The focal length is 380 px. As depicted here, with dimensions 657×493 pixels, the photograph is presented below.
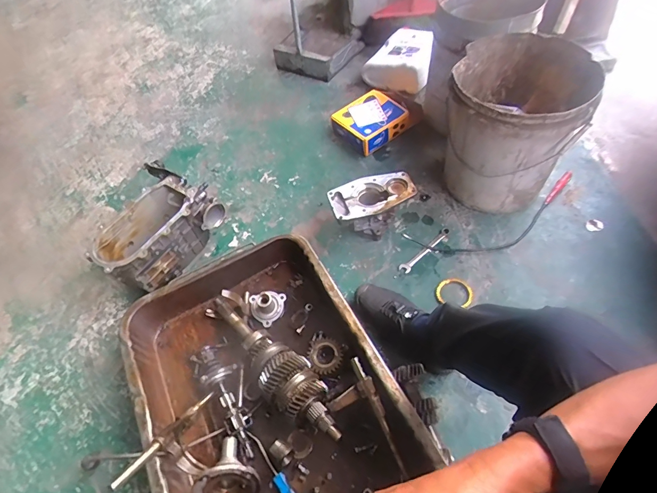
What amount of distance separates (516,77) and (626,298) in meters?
0.57

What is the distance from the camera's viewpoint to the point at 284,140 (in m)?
1.21

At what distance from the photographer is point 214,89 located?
4.665 feet

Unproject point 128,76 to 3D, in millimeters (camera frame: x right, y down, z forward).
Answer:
(-795, -676, 1529)

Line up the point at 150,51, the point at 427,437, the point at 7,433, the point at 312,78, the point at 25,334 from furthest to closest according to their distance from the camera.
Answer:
the point at 150,51, the point at 312,78, the point at 25,334, the point at 7,433, the point at 427,437

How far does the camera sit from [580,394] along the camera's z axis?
1.071 ft

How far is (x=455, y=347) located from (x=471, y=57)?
691 mm

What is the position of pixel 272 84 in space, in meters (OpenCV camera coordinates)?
(-0.200, -0.582, 1.384)

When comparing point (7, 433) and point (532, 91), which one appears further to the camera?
point (532, 91)

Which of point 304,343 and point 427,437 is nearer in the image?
point 427,437

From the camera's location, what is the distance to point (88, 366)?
87.5 centimetres

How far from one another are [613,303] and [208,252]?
941 millimetres

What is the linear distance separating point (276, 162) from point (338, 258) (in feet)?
1.28

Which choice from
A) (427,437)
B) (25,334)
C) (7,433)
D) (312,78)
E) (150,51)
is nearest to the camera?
(427,437)

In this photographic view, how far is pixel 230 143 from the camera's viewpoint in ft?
4.11

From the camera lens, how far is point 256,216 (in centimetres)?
108.1

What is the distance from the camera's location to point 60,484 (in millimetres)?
744

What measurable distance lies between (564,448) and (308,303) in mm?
658

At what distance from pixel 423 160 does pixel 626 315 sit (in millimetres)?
626

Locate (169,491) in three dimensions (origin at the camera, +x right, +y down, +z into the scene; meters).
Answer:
(-0.265, 0.406, 0.638)

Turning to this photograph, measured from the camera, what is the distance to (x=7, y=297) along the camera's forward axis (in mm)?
1007

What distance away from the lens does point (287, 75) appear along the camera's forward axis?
1397mm
